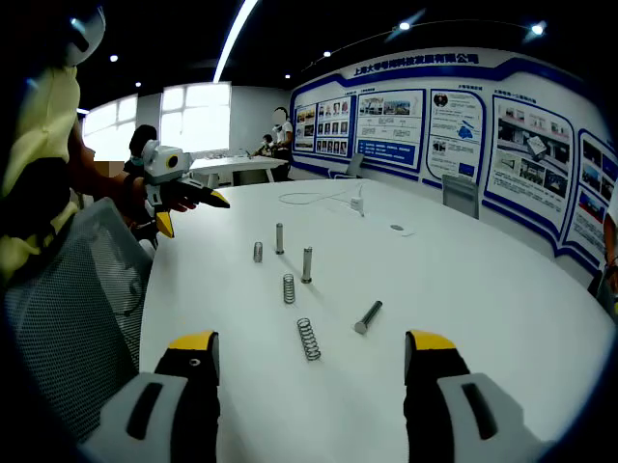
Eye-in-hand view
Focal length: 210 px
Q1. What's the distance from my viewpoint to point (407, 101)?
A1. Approximately 74.9 in.

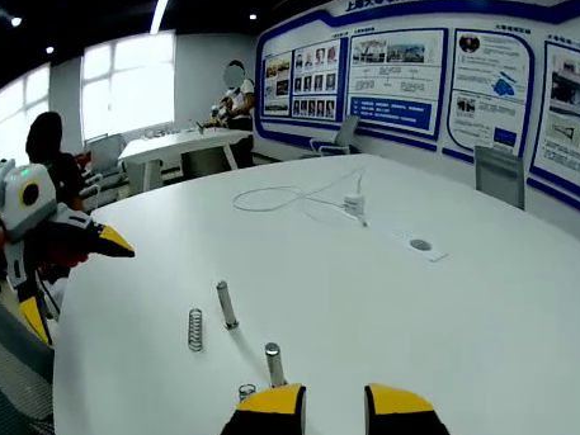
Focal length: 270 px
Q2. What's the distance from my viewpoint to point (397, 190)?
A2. Approximately 28.2 in.

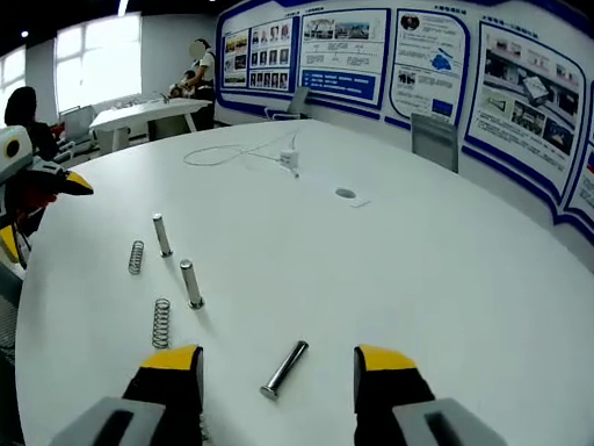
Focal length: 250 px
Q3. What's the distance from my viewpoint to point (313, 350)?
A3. Approximately 7.9 in.

